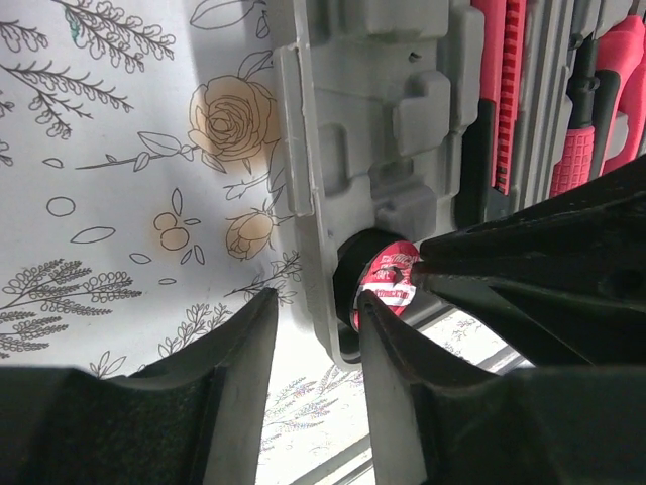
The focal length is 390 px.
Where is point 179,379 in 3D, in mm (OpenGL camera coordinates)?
(-25, -23, -67)

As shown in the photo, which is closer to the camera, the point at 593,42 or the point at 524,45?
the point at 524,45

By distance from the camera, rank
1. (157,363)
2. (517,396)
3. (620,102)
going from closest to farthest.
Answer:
(517,396), (157,363), (620,102)

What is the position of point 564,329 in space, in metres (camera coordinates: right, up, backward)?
(0.075, -0.026, -0.121)

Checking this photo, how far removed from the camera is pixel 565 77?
17.3cm

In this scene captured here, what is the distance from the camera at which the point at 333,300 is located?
0.143m

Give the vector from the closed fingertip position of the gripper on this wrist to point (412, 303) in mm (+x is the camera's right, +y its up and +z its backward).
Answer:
(43, -7, -28)

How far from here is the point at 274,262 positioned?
15.0 centimetres

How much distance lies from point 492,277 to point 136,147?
0.376 ft

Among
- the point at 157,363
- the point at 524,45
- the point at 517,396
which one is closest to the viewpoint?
the point at 517,396

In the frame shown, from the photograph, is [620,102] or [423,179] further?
[620,102]

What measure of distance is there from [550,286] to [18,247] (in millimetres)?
144

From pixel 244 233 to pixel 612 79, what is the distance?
8.08 inches

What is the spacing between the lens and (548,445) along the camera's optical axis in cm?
3.0

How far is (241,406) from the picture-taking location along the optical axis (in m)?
0.084

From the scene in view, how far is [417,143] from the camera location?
14.5 centimetres

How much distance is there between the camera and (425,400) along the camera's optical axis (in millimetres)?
50

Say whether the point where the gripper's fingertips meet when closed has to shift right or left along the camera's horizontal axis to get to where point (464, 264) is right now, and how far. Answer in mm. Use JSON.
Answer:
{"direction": "right", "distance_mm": 53}

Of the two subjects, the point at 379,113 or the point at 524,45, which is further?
the point at 524,45

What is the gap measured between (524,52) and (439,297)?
10.9cm

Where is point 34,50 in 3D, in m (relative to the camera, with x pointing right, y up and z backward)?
(-0.069, 0.047, -0.092)

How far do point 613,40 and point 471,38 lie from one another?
0.109m

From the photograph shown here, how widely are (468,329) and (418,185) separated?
0.127m

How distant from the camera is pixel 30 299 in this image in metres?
0.109

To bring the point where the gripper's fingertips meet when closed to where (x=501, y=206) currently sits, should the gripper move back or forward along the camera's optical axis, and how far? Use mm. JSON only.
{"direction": "forward", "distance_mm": 35}

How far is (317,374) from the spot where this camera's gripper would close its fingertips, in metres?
0.054

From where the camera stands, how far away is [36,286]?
0.109 metres
